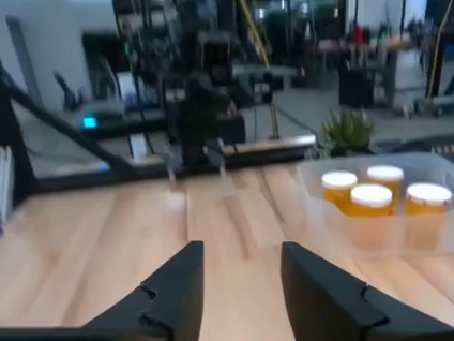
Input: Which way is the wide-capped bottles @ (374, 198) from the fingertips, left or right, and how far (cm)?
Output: 17.1 to the right
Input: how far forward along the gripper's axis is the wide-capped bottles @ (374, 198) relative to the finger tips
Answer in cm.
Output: 26.9
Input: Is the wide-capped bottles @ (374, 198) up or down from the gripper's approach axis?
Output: down
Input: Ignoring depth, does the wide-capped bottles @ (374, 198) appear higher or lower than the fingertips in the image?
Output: higher
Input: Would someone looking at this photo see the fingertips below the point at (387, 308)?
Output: no
